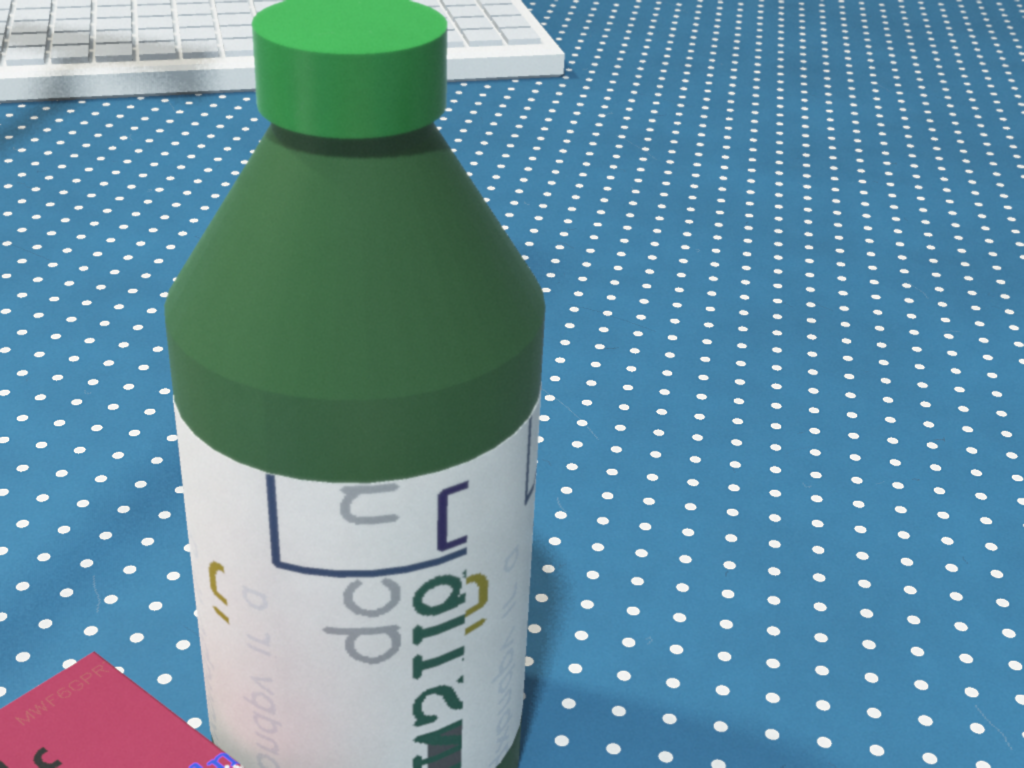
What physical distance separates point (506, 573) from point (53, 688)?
9.7cm

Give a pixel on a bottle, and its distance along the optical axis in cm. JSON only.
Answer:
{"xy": [358, 415], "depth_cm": 21.0}

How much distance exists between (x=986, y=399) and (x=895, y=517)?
75 mm

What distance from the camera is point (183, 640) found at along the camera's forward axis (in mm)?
321

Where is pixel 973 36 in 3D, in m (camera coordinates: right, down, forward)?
(0.250, -0.188, 0.739)

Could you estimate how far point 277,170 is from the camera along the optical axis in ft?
0.69

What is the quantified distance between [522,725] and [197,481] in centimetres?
10.7

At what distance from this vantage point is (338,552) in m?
0.22

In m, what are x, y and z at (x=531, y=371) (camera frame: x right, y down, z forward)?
(0.003, -0.002, 0.230)

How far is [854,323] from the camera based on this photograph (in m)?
0.46

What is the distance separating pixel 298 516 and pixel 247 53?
448 mm

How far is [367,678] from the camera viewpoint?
9.44 inches

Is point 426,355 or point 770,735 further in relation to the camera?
point 770,735

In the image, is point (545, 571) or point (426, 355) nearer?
point (426, 355)

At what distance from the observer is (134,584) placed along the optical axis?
0.34 m

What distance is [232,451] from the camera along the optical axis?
0.22 metres

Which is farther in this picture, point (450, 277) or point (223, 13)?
point (223, 13)

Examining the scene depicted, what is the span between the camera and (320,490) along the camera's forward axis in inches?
8.58
